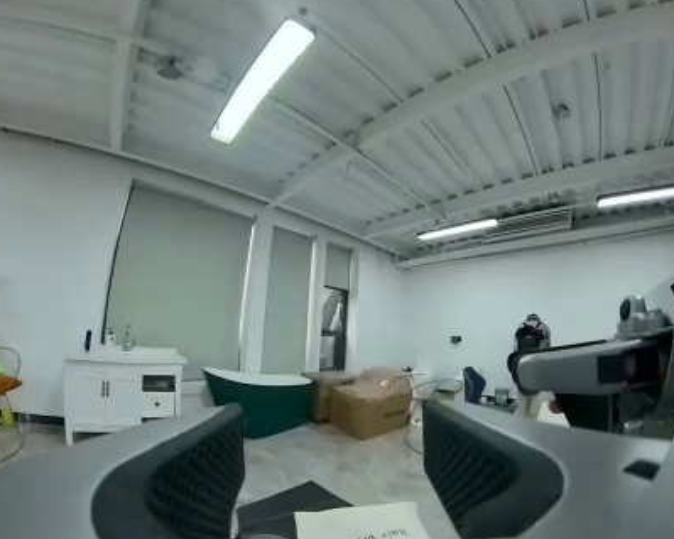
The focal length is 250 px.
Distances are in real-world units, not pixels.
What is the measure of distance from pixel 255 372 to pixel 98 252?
2.182m

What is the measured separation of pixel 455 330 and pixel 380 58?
422.3 cm

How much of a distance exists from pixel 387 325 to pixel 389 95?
379.7 cm

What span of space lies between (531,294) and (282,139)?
4.157m

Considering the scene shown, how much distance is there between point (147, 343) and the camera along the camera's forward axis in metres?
2.205

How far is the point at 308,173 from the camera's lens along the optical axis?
262.3 centimetres

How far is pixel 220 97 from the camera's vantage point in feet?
5.719

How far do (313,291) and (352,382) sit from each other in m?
1.438

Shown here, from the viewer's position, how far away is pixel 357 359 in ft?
13.189

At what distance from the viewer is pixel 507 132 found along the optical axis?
1.912 meters

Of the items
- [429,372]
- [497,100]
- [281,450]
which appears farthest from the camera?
[429,372]

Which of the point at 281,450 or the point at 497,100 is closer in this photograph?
the point at 497,100

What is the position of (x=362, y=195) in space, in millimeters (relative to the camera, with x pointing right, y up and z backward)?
(334, 984, -3298)

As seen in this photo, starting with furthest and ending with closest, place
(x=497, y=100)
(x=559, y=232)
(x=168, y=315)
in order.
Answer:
(x=559, y=232), (x=168, y=315), (x=497, y=100)

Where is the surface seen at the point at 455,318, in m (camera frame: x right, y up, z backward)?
(2.150, -0.874, -4.334)

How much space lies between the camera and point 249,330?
292.4cm

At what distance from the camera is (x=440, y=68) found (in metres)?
1.446

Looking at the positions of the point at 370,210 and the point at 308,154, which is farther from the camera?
the point at 370,210

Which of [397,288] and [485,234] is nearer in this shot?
[485,234]

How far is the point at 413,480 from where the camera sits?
1.538 m

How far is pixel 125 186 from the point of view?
219.2 centimetres

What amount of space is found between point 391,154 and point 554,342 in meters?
3.623

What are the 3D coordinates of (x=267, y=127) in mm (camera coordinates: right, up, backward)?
(-624, 1302, -2131)
